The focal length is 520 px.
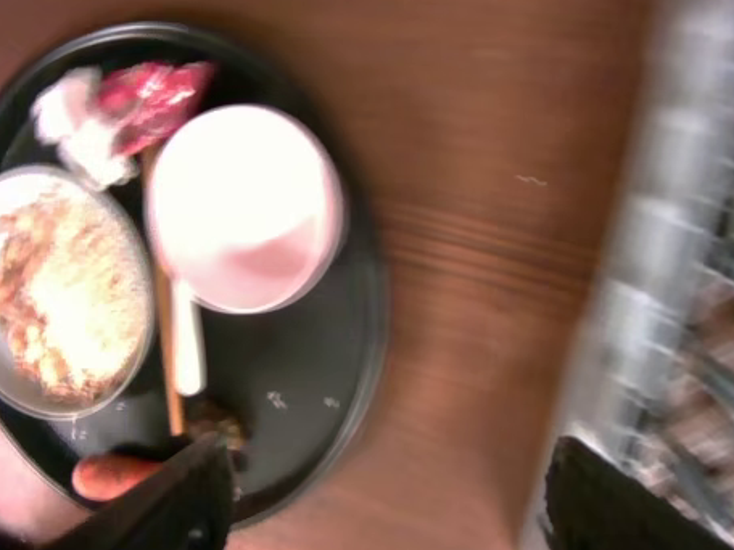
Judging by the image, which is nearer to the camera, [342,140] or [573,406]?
[573,406]

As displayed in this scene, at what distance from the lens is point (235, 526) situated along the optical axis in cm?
38.2

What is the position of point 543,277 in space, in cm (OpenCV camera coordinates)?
(10.7, 0.1, 31.1)

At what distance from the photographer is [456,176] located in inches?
12.63

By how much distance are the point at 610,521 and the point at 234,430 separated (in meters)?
0.34

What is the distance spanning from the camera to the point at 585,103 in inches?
11.59

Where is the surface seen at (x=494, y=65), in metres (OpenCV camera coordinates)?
(0.077, -0.126, 0.307)

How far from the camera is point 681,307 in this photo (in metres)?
0.28

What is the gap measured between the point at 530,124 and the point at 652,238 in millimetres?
107

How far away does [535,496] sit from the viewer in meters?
0.33

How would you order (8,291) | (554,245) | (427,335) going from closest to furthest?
1. (554,245)
2. (427,335)
3. (8,291)

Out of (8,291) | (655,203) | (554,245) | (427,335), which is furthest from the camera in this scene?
(8,291)

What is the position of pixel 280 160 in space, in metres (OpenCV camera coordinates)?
(-0.054, -0.072, 0.330)

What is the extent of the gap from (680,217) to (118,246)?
1.193 ft

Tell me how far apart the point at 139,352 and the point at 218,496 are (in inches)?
13.32

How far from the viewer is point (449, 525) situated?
1.133 feet

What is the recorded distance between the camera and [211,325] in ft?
1.25

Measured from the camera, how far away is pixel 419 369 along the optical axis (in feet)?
1.12

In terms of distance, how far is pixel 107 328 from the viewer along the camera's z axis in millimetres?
399

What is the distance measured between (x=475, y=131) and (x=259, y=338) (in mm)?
201

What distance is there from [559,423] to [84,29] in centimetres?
43.5

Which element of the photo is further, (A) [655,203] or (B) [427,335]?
(B) [427,335]

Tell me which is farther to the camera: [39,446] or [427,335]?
[39,446]
